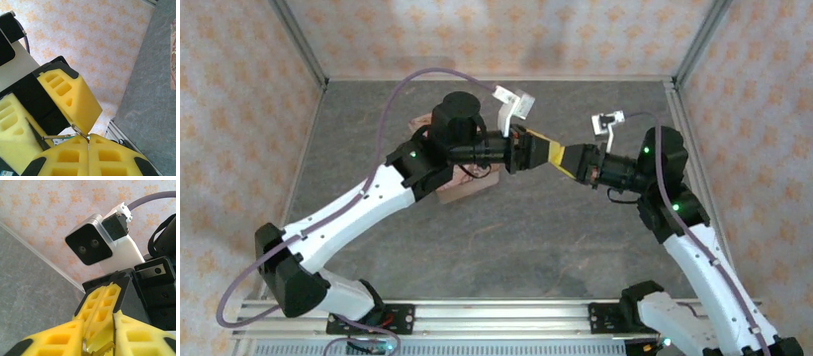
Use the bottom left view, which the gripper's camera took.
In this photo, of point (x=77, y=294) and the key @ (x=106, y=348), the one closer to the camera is the key @ (x=106, y=348).
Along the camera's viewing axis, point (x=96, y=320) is 105 mm out.
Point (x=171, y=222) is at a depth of 179 mm.
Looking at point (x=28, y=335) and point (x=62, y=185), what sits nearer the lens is point (x=28, y=335).
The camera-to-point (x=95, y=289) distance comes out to 149 mm.
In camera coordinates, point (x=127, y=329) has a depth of 70 mm.
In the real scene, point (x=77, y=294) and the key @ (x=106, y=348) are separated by 551 mm, point to point.
